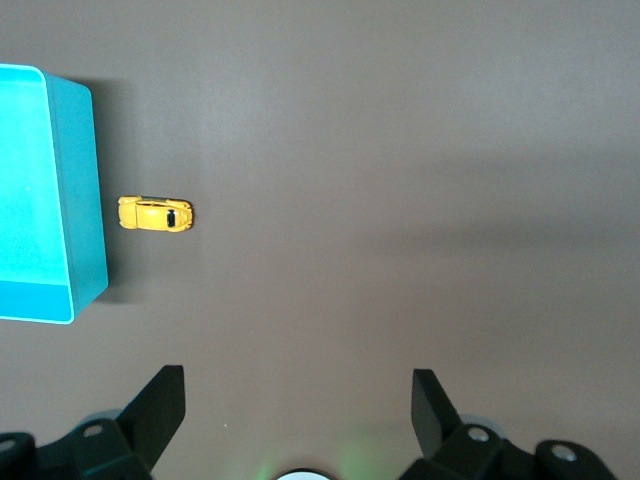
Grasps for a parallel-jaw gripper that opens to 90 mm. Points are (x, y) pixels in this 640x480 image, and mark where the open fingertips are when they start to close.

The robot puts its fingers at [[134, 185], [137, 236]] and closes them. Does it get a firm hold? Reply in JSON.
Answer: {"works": true}

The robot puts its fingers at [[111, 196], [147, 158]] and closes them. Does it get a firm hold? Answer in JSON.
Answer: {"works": false, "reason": "misses"}

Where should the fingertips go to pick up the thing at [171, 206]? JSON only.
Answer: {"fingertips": [[155, 191], [158, 232]]}

